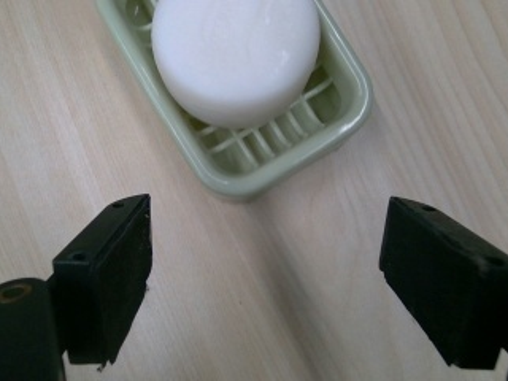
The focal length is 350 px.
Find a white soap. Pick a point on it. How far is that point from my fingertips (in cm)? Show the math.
Where the fingertips would meet: pixel (260, 210), depth ≈ 11.2 cm
White soap: pixel (234, 46), depth ≈ 12.3 cm
Ahead = object depth − fingertip depth = 12.3 − 11.2 = 1.1 cm
Right of the fingertips ≈ -0.8 cm
Down from the fingertips ≈ -5.8 cm
Distance = √(ahead² + right² + down²) = √(1.1² + (-0.8)² + (-5.8)²) = 6.0 cm
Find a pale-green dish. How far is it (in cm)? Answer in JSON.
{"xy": [238, 159], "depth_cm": 16.1}
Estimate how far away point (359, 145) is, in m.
0.176
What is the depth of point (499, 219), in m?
0.172
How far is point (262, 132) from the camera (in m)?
0.164
